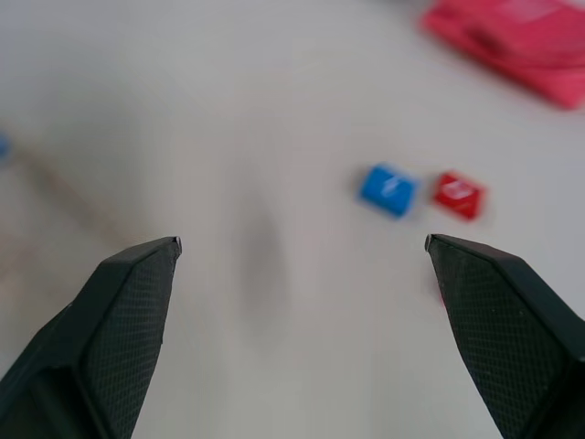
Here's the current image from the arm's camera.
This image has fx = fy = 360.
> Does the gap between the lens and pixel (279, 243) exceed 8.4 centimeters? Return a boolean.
true
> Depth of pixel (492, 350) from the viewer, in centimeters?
7.2 centimeters
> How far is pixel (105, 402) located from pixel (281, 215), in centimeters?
15.4 centimeters
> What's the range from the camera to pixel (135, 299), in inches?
2.8 inches
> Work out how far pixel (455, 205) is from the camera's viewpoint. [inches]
9.3 inches
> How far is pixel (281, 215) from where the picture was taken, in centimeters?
20.9 centimeters
